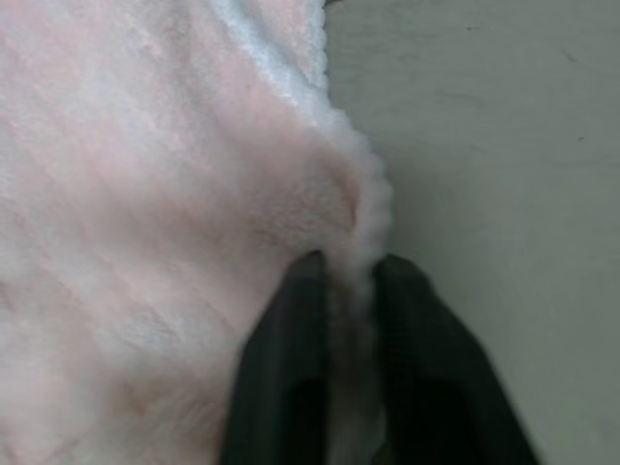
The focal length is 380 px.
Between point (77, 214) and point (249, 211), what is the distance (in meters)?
0.049

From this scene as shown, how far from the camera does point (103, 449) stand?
0.266 feet

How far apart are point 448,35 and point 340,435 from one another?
137 millimetres

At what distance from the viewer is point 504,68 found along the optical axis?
0.130 m

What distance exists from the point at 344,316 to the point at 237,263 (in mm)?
30

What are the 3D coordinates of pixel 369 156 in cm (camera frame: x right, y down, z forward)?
(1.6, -2.1, 10.3)

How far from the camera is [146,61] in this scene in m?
0.108

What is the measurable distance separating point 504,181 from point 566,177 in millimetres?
18

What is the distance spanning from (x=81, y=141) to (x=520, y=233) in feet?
0.414

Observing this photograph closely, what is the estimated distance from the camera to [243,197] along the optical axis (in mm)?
100

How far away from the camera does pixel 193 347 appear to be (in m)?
0.087

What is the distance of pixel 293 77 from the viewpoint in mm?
104

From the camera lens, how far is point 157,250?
0.323 feet

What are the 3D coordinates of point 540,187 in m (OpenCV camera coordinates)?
(0.066, -0.013, 0.109)

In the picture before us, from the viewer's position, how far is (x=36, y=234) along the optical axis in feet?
0.340

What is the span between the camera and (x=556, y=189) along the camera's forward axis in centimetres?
10.8

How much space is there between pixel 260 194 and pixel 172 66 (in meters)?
0.046

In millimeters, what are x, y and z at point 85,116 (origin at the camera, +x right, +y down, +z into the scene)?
(-65, -34, 110)
